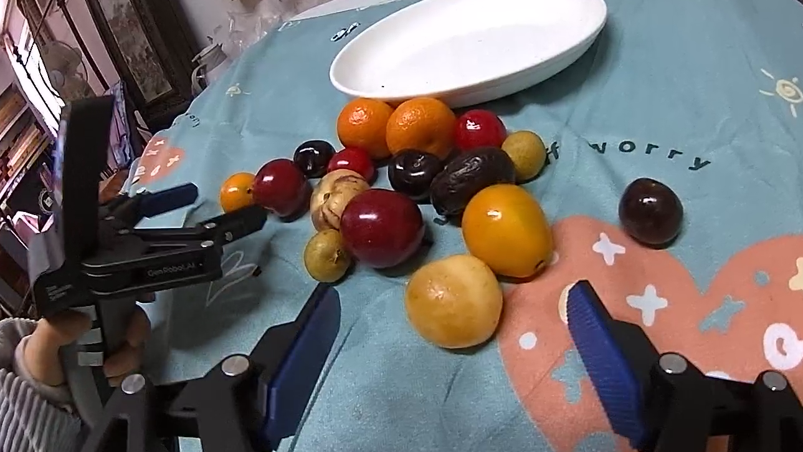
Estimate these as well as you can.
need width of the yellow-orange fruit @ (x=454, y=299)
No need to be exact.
Approximately 4cm.
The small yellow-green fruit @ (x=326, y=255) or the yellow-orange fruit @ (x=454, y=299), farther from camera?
The small yellow-green fruit.
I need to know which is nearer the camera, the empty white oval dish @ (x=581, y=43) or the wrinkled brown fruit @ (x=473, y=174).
The wrinkled brown fruit.
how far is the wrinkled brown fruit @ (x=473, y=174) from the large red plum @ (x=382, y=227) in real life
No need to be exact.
Approximately 5cm.
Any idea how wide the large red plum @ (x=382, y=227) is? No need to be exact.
Approximately 4cm.
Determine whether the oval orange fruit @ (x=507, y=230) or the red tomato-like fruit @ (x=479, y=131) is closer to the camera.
The oval orange fruit.
